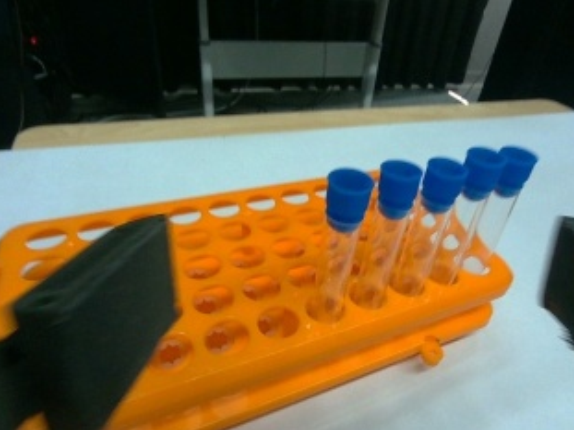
[INFO] depth of the spot at pixel (475,408): 19.3 centimetres
[INFO] real distance the spot at pixel (290,65) to the spot at pixel (264,139): 146.1 centimetres
[INFO] viewer distance to the spot at pixel (200,202): 24.2 centimetres
[INFO] sensor-to-spot at pixel (390,89) distance: 244.2 centimetres
[INFO] the spot at pixel (264,139) depth: 42.5 centimetres
[INFO] distance from camera to the spot at pixel (290,65): 176.7 centimetres
